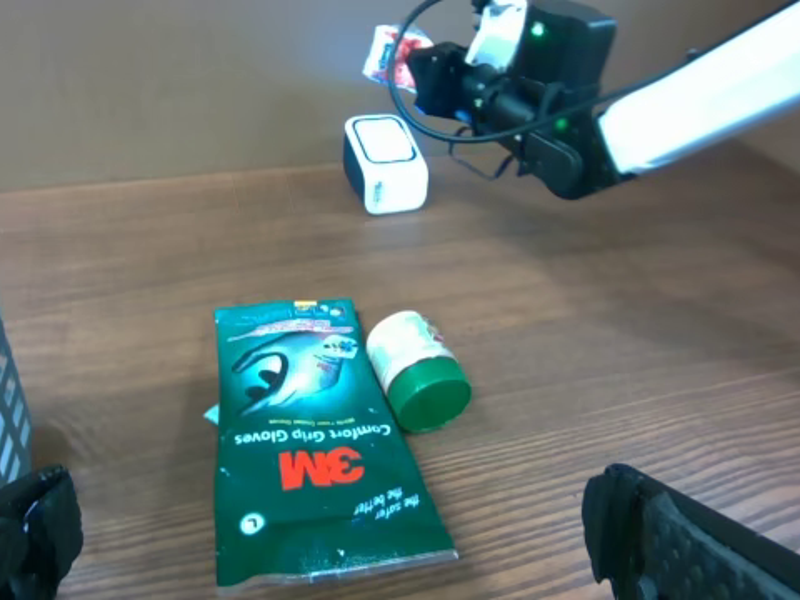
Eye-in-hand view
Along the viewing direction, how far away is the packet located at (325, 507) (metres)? around 0.340 metres
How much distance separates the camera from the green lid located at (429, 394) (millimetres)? around 421 millimetres
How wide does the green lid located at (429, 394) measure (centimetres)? around 6.1 centimetres
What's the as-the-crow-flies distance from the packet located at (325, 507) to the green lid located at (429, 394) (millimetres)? around 127 millimetres
